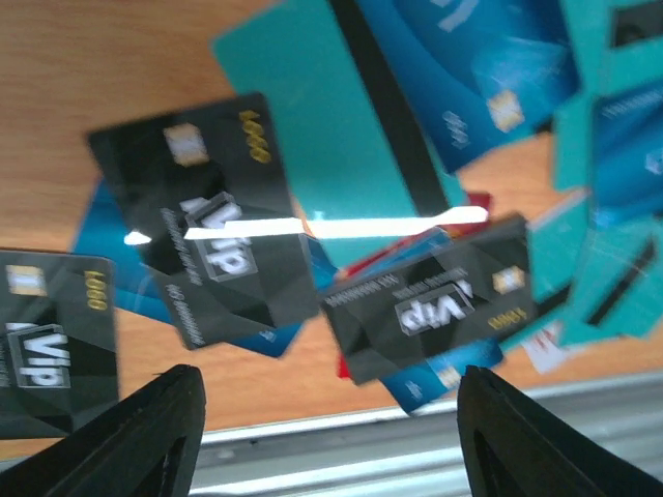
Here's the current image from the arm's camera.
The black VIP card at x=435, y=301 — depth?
About 6.5 in

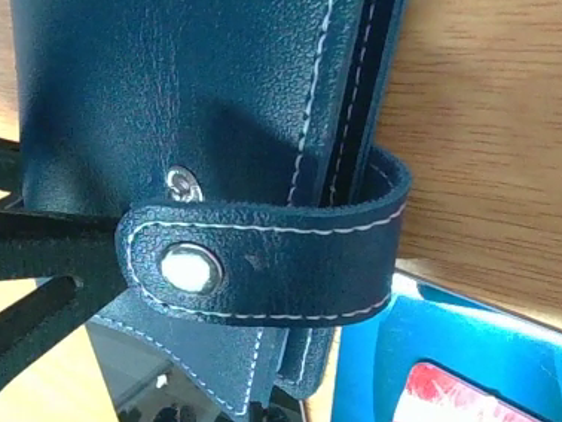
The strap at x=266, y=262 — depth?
About 3.2 in

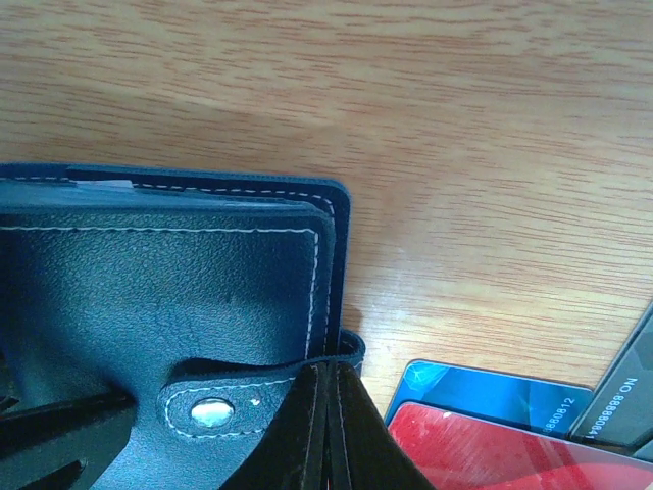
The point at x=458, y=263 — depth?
About 3.6 in

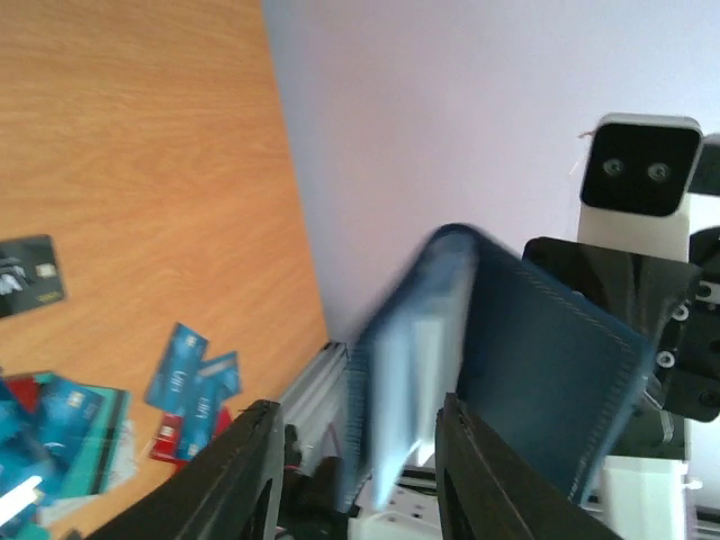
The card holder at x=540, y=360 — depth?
About 5.0 in

